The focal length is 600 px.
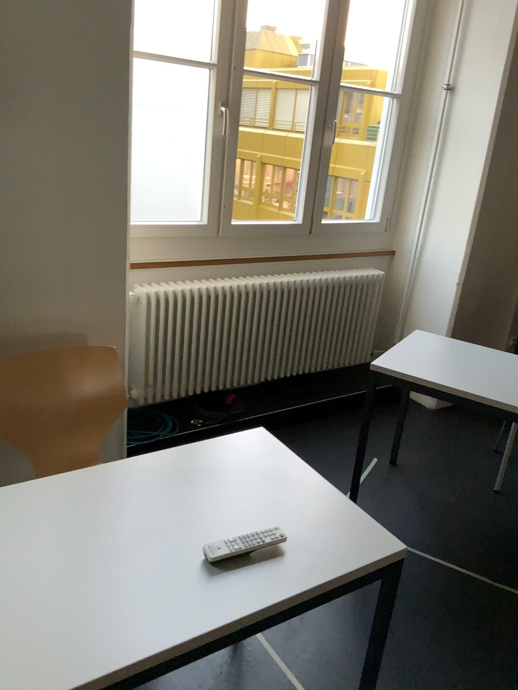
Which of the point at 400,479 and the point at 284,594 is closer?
the point at 284,594

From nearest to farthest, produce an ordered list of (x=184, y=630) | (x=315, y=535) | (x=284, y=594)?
(x=184, y=630), (x=284, y=594), (x=315, y=535)

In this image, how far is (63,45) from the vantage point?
6.15 feet

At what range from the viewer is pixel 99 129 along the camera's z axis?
2019mm

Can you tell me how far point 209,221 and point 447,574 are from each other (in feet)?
6.36

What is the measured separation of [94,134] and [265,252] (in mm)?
1388

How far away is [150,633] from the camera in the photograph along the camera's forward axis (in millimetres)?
1051

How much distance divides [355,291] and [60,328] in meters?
1.90

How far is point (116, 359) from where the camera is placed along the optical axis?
2.18 meters

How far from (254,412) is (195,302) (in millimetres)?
717

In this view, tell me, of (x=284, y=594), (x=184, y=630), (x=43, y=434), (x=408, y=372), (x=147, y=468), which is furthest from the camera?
(x=408, y=372)

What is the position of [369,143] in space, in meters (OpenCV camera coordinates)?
(0.74, -1.35, 3.97)

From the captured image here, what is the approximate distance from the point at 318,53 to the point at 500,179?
1.22 m

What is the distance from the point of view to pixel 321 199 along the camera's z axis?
3.38 m

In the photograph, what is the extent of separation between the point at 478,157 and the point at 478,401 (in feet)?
5.57

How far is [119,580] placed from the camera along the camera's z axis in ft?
3.79

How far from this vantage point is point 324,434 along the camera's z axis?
10.6 feet

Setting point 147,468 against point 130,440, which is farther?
point 130,440

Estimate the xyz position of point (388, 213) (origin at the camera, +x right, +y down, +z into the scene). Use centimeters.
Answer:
(82, -83, 374)

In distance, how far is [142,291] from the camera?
2.80 meters

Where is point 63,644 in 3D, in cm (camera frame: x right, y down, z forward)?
(-33, 50, 101)

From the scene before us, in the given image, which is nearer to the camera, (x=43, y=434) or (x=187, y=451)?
(x=187, y=451)

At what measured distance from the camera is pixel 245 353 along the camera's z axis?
3266 mm
